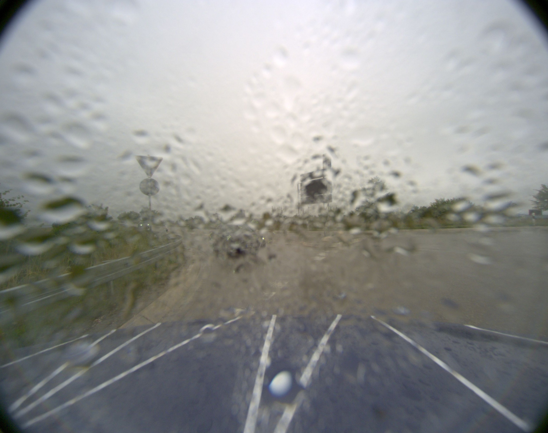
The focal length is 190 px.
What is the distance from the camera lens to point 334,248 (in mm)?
9345

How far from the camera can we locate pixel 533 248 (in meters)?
7.34

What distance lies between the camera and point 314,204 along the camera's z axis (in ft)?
41.5

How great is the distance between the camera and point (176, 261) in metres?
7.34

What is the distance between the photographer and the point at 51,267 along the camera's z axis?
7.66 meters

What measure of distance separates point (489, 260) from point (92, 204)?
51.2 metres

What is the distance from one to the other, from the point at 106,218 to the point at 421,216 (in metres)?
50.9

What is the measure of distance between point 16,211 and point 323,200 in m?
12.1

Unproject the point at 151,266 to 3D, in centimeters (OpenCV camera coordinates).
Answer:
(-281, 109, 436)

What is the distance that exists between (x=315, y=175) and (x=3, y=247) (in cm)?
1284

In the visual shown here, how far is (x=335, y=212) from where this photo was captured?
29274 millimetres

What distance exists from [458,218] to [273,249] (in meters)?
27.1

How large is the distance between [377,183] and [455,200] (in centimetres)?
1300

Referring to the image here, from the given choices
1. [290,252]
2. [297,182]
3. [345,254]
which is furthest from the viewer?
[297,182]

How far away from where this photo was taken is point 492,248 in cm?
782

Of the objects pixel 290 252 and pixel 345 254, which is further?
pixel 290 252

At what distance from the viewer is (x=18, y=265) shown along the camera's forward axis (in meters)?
6.26

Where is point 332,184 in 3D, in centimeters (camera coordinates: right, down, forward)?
(349, -206, 1178)

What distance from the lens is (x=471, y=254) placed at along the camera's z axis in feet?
23.1

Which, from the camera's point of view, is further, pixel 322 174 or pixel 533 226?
pixel 533 226

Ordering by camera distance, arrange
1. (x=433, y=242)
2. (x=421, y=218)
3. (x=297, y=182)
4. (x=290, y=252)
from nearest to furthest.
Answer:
(x=290, y=252)
(x=433, y=242)
(x=297, y=182)
(x=421, y=218)

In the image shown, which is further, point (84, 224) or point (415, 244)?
point (84, 224)

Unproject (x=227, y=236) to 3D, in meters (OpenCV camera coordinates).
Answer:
(-2.22, 0.86, 9.03)
